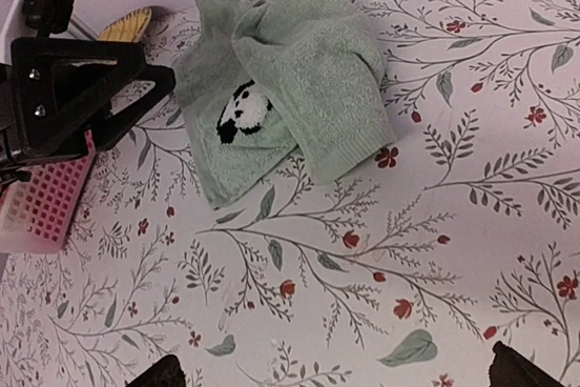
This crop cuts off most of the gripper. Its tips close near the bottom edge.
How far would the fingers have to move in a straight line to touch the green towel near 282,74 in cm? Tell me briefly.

20.5 centimeters, roughly.

